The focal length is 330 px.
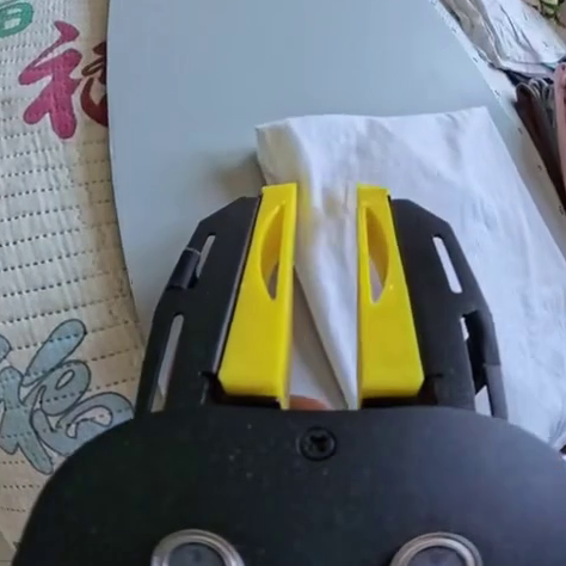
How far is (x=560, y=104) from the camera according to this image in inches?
12.15

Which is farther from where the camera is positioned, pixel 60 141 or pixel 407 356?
pixel 60 141

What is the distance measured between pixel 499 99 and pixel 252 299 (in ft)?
1.513

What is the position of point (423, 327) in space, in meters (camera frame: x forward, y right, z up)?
(0.074, 0.032, -0.012)

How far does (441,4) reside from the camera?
36.8cm

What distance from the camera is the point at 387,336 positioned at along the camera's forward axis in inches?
2.94

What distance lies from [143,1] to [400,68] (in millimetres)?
249

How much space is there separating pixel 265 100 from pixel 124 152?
102 mm

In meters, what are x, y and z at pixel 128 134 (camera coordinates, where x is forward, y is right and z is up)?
(0.170, -0.092, 0.079)

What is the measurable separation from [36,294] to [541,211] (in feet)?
1.502

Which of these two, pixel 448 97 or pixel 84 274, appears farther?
pixel 448 97

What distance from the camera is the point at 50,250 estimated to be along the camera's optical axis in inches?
6.17

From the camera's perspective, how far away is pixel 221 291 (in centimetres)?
8.6

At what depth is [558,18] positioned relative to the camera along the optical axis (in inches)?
33.24

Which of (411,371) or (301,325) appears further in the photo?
(301,325)

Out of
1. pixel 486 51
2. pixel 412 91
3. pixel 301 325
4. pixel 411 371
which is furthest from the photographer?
pixel 486 51

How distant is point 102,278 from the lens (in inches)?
6.47

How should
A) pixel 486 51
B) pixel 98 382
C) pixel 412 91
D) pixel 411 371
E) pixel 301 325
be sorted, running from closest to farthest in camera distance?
pixel 411 371 → pixel 98 382 → pixel 301 325 → pixel 412 91 → pixel 486 51

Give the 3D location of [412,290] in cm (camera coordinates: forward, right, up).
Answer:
(8.1, 3.2, -0.3)

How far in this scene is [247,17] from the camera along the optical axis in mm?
217

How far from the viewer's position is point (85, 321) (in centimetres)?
15.7

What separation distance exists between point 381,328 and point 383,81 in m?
0.269

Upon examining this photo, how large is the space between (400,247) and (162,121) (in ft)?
0.532
